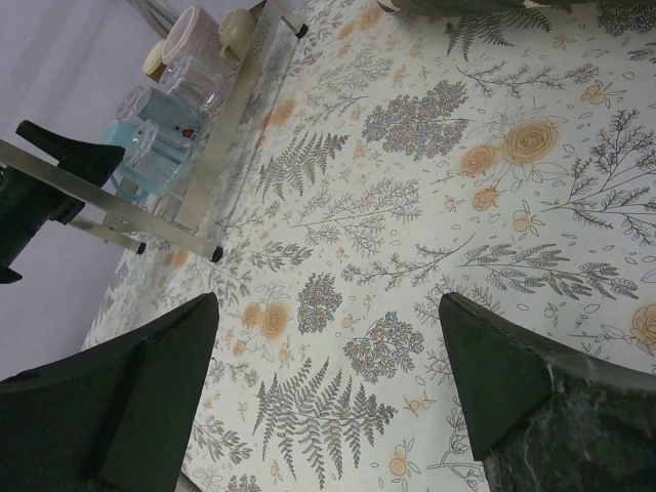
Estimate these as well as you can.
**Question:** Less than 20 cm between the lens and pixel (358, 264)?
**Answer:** no

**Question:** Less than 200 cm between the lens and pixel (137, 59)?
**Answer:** yes

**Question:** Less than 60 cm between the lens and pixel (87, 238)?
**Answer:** no

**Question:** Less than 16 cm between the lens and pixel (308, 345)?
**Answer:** no

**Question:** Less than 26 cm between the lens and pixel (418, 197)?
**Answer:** no

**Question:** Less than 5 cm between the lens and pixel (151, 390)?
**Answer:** no

